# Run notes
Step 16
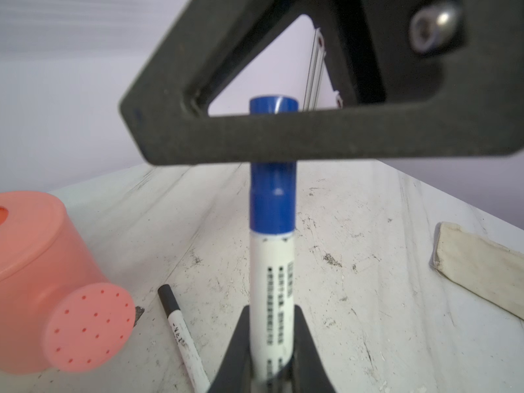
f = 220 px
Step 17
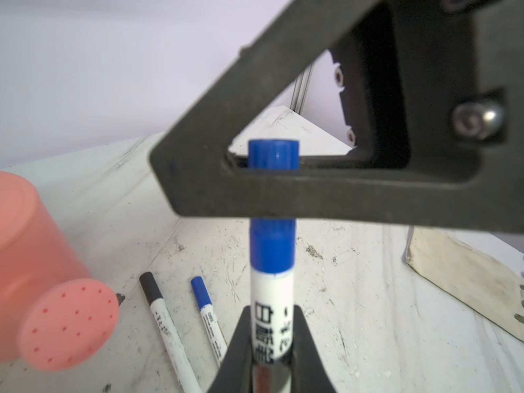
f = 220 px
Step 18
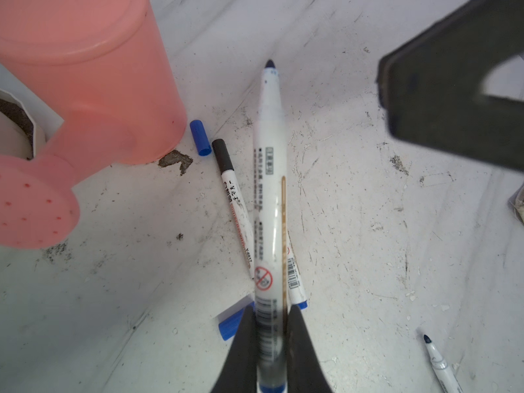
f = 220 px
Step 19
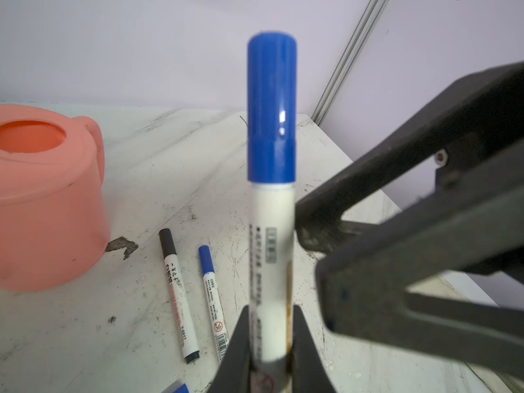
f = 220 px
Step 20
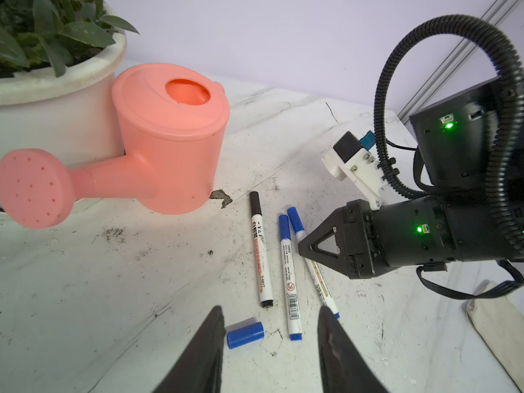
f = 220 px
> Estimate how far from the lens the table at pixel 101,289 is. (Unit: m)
about 0.209 m
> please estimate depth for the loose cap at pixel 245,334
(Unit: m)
about 0.213 m
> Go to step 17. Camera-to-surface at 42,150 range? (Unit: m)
about 0.361 m
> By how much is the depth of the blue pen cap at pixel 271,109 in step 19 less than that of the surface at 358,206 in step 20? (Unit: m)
0.146 m
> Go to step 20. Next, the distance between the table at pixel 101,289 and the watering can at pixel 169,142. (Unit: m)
about 0.141 m
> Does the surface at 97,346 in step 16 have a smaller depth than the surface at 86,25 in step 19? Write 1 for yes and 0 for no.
1
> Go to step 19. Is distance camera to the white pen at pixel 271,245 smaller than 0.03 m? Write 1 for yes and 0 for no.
0
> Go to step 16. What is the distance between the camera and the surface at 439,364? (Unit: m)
about 0.225 m
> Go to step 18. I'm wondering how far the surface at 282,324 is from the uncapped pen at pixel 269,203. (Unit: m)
about 0.045 m
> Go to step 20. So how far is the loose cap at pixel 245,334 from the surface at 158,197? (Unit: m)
about 0.156 m
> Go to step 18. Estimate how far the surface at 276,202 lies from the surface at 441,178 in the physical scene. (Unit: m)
about 0.278 m
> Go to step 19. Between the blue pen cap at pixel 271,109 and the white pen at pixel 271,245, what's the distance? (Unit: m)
about 0.035 m
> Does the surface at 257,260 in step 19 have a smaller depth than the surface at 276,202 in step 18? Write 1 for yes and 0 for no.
1
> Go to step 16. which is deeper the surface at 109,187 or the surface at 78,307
the surface at 109,187
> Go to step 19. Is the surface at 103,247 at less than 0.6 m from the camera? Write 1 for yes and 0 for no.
1
